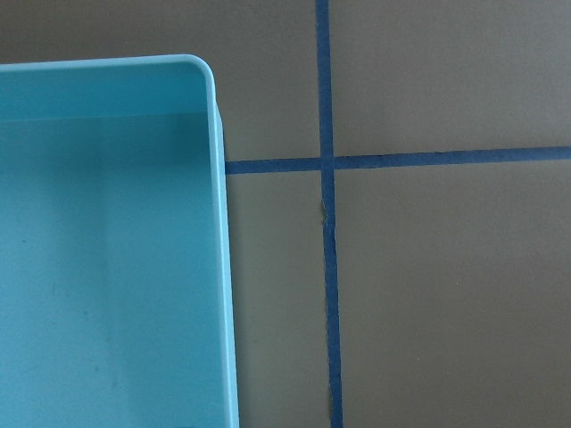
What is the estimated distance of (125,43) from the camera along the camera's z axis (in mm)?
318

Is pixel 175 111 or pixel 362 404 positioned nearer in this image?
pixel 175 111

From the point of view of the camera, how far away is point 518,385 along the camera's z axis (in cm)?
33.7

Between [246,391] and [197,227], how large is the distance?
5.44 inches

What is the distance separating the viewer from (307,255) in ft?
1.08

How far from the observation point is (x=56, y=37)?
0.32 m

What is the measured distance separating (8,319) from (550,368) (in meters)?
0.44

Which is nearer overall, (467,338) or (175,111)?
(175,111)

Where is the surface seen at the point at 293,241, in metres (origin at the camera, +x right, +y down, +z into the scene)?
(0.005, 0.023, 0.328)

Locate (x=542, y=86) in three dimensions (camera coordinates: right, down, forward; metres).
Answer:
(0.202, -0.100, 0.326)

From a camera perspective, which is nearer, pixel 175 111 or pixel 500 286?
pixel 175 111

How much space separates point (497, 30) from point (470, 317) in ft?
0.75

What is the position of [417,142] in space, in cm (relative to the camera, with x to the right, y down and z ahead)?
(10.4, -5.6, 32.6)

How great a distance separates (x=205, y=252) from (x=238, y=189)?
0.06 m

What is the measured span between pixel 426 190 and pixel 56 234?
294mm

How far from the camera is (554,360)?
337 millimetres

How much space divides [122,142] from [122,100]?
0.154 ft

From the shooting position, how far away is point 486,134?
1.072 feet

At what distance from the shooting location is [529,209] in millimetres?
330

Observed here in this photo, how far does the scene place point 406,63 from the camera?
323 millimetres

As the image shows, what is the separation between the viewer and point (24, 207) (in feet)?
1.05
